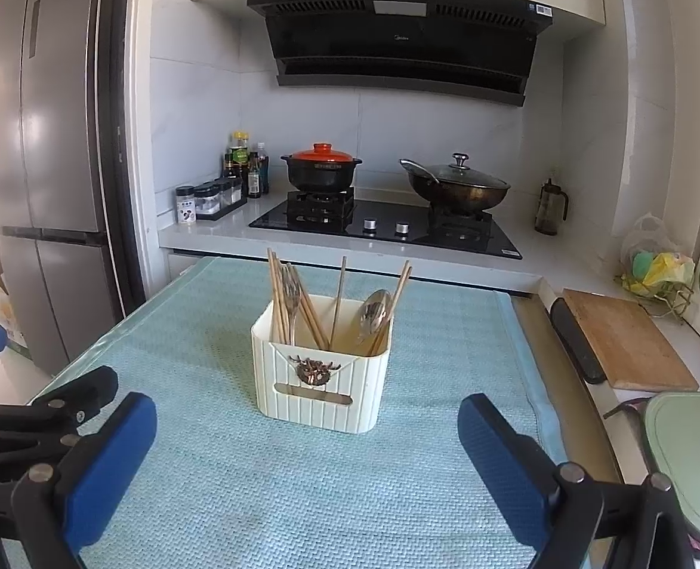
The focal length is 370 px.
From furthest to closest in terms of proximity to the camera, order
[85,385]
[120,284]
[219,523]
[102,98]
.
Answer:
[120,284] → [102,98] → [219,523] → [85,385]

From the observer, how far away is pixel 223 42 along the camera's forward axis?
107.2cm

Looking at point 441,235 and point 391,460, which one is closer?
point 391,460

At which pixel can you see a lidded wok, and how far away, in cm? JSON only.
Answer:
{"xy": [455, 184], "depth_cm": 93.1}

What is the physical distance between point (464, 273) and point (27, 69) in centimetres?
152.5

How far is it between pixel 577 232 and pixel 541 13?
68.2cm

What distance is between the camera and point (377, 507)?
13.60 inches

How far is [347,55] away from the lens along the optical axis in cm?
105.6

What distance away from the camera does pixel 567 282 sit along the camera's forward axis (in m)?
0.786

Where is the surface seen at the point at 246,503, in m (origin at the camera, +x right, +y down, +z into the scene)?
(-0.104, 0.235, 0.332)

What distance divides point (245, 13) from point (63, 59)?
2.188ft

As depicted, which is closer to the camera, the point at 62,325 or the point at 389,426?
the point at 389,426

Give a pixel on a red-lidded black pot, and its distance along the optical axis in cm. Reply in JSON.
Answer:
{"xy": [321, 168], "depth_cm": 103.8}

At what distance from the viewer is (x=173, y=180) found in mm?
967

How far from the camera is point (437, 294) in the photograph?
2.667 ft

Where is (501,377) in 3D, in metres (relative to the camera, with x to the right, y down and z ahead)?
(0.256, 0.153, 0.563)

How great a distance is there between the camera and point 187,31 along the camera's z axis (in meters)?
0.848

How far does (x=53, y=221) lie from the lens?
3.041 ft

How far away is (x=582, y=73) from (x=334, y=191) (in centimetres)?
96.5
